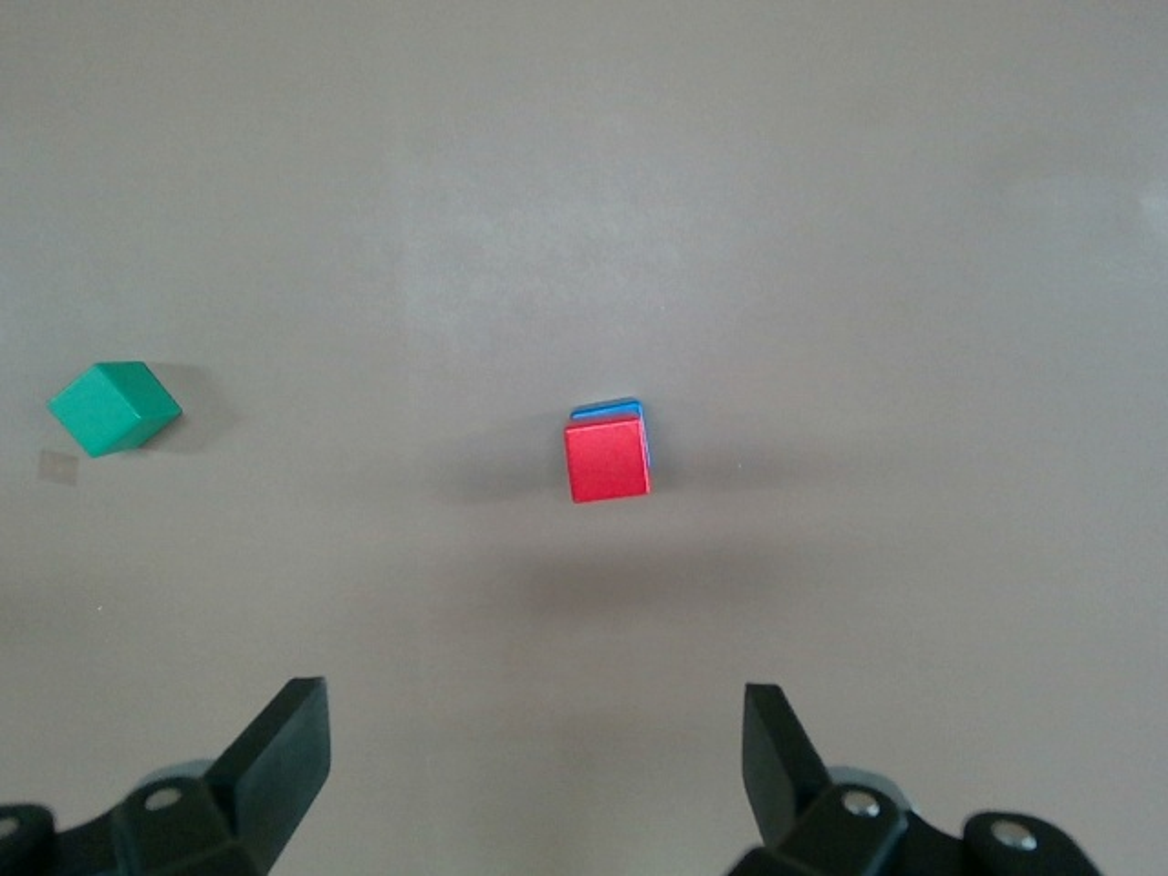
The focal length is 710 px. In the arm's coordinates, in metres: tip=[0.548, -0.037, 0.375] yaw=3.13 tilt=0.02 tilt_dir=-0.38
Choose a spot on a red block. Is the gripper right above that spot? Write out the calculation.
Red block: pixel (606, 458)
Where the gripper would land: (574, 485)
Gap right in the image ≈ 0.020 m
Gap up in the image ≈ 0.017 m
Image right, in the arm's axes = (cos(yaw), sin(yaw)) = (cos(3.13), sin(3.13)) = (-1.000, 0.012)
Image up, in the arm's axes = (-sin(yaw), cos(yaw)) = (-0.012, -1.000)
Move = gap right × image right + gap up × image up = 0.020 × (-1.000, 0.012) + 0.017 × (-0.012, -1.000) = (-0.020, -0.017) m
Target = tip + move = (0.548, -0.037) + (-0.020, -0.017) = (0.528, -0.054) m
Length of the move = √((-0.020)² + (-0.017)²) = 0.026 m
Lined up (within 0.02 m)? 0.026 ≥ 0.02, so no
